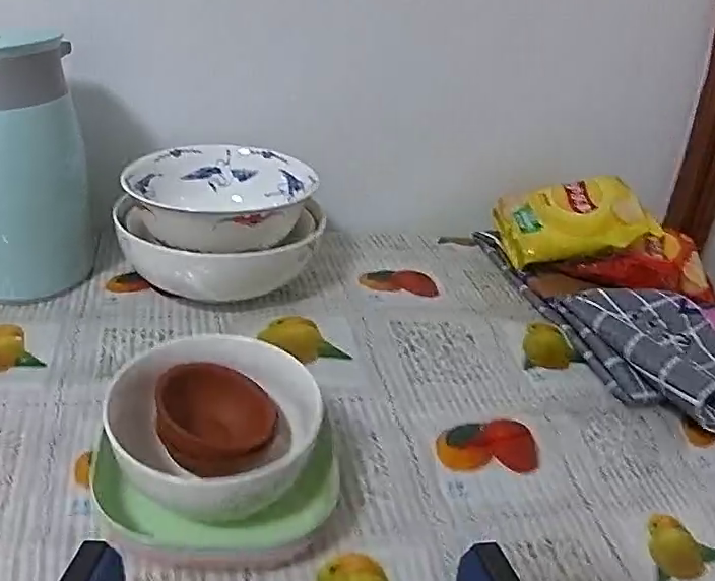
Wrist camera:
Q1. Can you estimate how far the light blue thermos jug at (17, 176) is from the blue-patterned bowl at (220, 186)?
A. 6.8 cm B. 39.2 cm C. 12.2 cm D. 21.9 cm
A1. D. 21.9 cm

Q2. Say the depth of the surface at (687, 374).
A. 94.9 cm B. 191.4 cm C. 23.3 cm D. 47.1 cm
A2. D. 47.1 cm

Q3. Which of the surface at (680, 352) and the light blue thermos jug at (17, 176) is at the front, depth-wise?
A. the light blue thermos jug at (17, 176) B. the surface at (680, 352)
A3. A. the light blue thermos jug at (17, 176)

